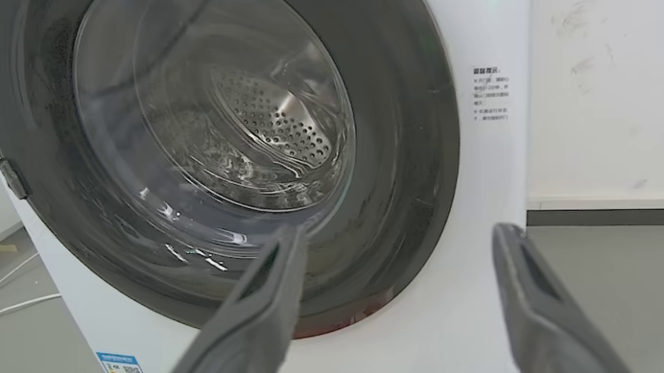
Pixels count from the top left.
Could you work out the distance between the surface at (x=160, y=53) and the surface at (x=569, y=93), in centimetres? Close to 77.2 centimetres.
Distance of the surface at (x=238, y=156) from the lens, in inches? 22.0 inches from the camera.
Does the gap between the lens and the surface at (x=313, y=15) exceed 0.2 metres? yes
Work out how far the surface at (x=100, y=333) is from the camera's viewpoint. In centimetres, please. That's 70.4 centimetres.
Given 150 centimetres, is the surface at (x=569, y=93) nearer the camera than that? yes
